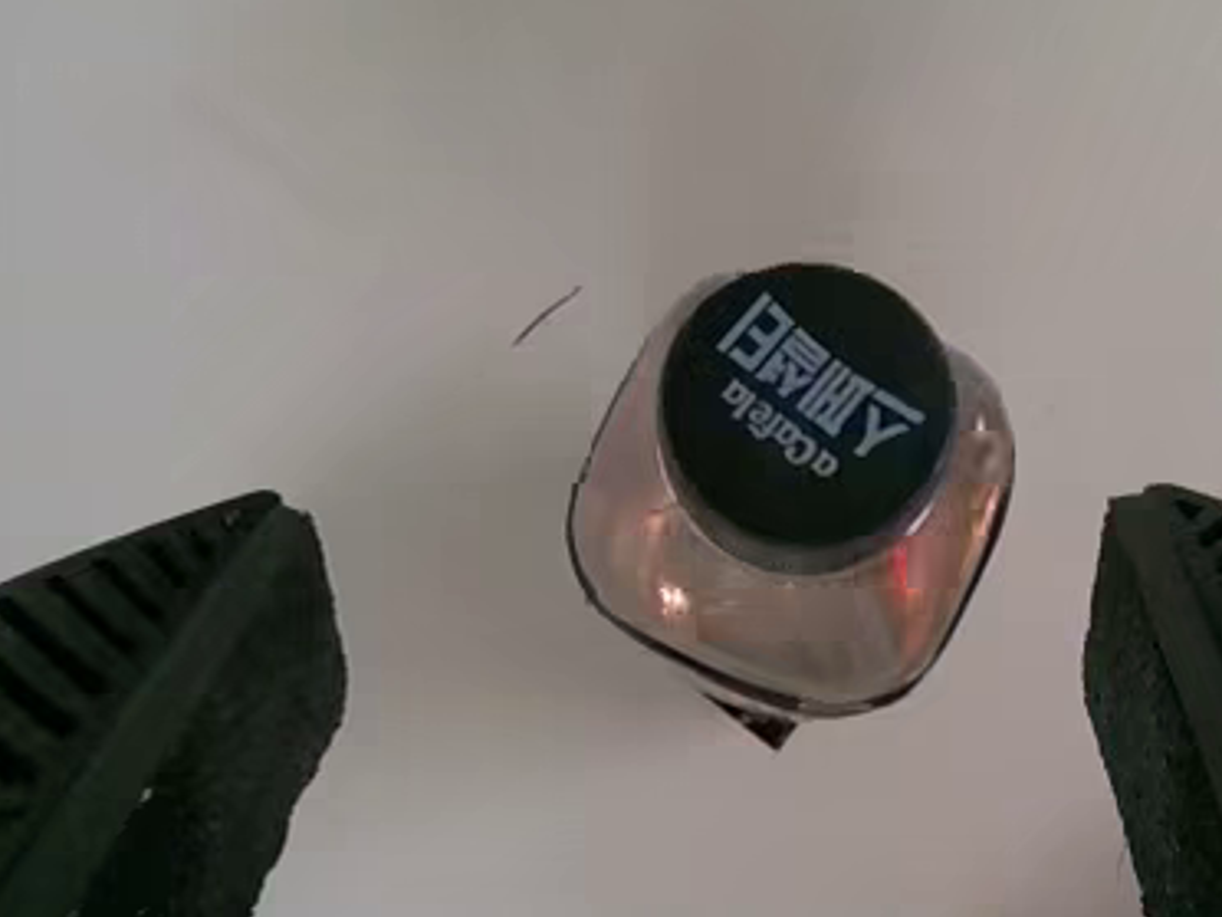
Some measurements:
How wide does the black cap measure in millimetres? Digits only.
36
Guess how far the black cap is from the lens. I need it in millimetres. Digits only.
157
